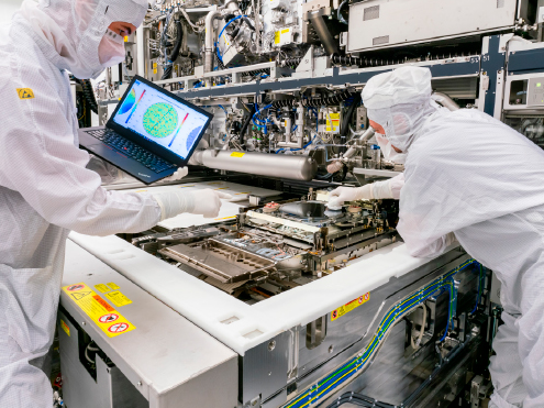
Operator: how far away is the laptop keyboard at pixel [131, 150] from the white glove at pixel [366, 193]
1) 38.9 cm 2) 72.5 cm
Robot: 2) 72.5 cm
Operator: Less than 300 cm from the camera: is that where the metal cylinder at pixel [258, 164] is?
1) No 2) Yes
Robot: 2) Yes
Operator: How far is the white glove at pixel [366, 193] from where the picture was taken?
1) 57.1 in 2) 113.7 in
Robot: 1) 57.1 in
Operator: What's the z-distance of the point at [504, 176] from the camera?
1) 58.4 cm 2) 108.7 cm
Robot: 2) 108.7 cm
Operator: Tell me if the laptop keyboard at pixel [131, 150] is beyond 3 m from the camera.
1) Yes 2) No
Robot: 2) No
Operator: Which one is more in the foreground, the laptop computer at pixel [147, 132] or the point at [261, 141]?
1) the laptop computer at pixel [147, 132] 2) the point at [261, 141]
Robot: 1) the laptop computer at pixel [147, 132]
